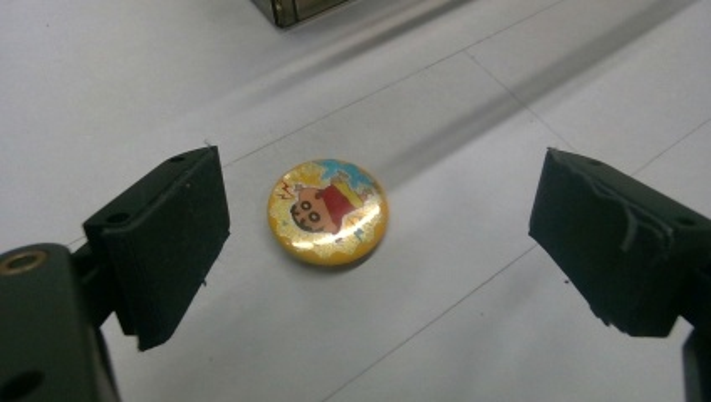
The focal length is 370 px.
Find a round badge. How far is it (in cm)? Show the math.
Position in the image: (327, 198)
Edges: (269, 212), (388, 212)
Span in the image = 388 - 269 = 119 px
Real span ~ 4.3 cm
Depth = focal length * real span / span in the image = 370 * 4.3 / 119 = 13.4 cm
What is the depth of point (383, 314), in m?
0.121
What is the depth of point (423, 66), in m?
0.174
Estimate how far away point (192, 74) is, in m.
0.171
